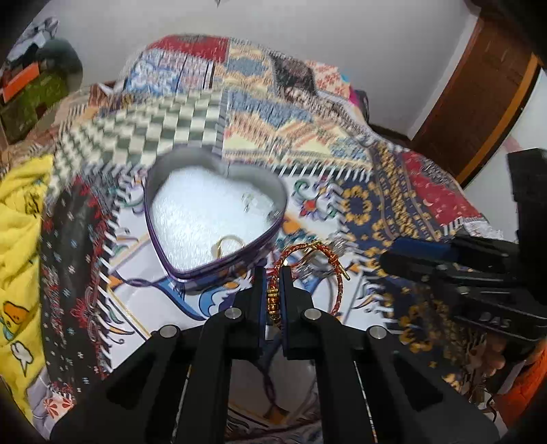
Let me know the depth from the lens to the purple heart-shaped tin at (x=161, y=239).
About 11.2 centimeters.
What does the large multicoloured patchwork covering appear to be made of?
It appears to be made of fabric.
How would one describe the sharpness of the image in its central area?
Reasonably clear and in focus.
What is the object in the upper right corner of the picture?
It is a brown wooden door or panel.
